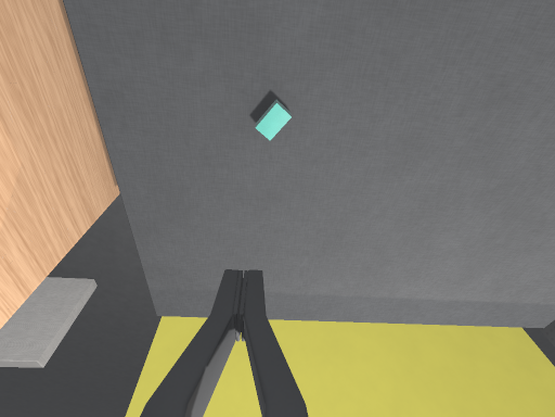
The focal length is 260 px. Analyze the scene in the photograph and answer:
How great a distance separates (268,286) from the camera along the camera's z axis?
0.510 meters

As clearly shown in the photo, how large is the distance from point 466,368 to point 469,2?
0.718 meters

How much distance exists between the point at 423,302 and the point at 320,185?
1.287ft

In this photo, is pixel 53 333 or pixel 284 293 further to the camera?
pixel 53 333

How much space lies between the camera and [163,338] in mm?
584

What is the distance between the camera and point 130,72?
286mm

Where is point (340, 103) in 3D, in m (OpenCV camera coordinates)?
(0.077, -0.127, 0.312)

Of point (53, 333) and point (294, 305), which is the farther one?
point (53, 333)

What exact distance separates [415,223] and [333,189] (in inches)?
6.35

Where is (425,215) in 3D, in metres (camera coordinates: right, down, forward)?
(0.241, 0.011, 0.417)

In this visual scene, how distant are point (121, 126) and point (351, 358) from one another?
2.096 feet

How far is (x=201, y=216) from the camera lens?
15.96 inches

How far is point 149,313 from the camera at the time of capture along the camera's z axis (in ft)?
6.936

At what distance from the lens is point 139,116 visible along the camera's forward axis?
12.36 inches

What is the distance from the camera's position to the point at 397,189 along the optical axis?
0.386 m

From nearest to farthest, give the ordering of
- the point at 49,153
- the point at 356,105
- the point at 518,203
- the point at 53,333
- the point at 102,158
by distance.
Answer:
the point at 356,105 → the point at 518,203 → the point at 49,153 → the point at 102,158 → the point at 53,333

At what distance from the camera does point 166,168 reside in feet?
1.167
